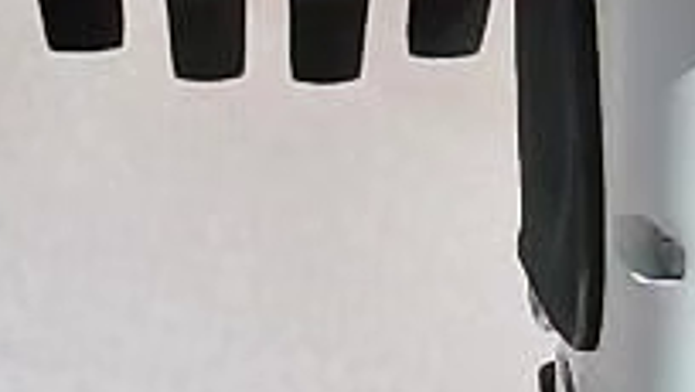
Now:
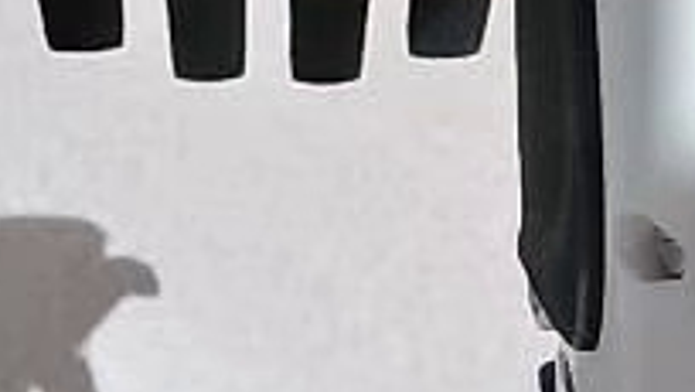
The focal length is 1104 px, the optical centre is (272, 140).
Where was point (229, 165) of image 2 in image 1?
out of view
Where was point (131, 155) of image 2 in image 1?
out of view
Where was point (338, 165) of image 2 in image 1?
[70, 371]
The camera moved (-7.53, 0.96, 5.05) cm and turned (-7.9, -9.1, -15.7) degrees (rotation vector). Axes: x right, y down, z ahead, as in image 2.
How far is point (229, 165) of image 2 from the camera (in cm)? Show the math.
Match in image 1: out of view, so can't triangulate
Depth ≈ 64.0 cm
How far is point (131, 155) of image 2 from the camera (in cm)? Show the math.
Match in image 1: out of view, so can't triangulate
Depth ≈ 62.6 cm
